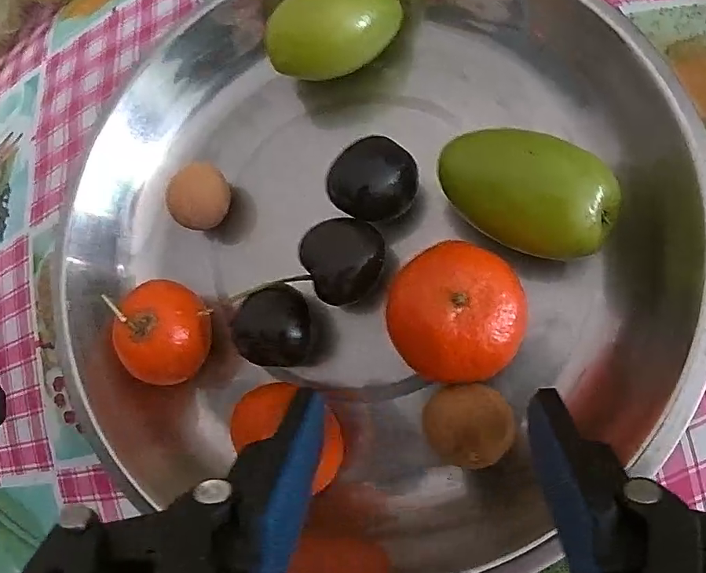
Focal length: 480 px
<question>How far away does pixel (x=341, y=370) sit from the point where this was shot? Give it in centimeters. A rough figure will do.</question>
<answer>16 centimetres.</answer>
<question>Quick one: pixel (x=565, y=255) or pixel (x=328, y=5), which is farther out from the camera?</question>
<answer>Pixel (x=328, y=5).</answer>
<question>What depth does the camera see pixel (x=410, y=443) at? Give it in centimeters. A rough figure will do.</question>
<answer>15 centimetres.</answer>
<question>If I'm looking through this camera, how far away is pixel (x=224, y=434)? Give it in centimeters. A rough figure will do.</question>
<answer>17 centimetres.</answer>
